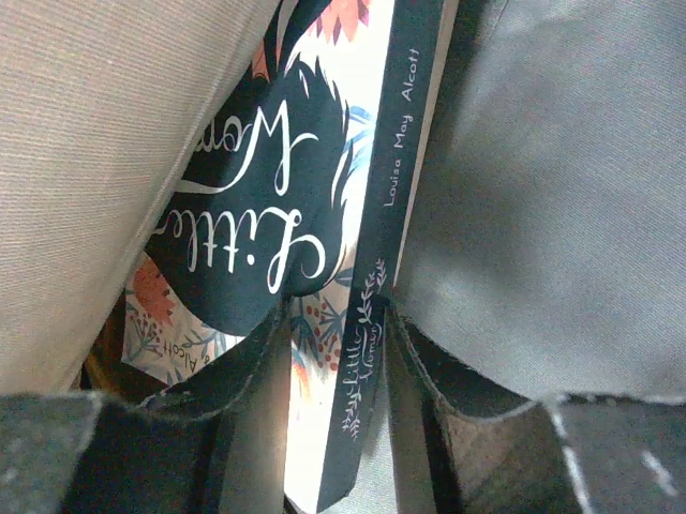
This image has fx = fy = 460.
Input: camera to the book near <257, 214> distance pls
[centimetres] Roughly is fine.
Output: 16 centimetres.
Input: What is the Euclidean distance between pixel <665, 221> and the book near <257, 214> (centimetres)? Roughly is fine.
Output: 12 centimetres.
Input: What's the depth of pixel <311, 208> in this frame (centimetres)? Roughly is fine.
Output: 14 centimetres.
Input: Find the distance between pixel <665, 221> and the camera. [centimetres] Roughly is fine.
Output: 13 centimetres.
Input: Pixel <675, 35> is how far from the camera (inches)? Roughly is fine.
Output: 5 inches.
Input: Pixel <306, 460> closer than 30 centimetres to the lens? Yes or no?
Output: Yes.
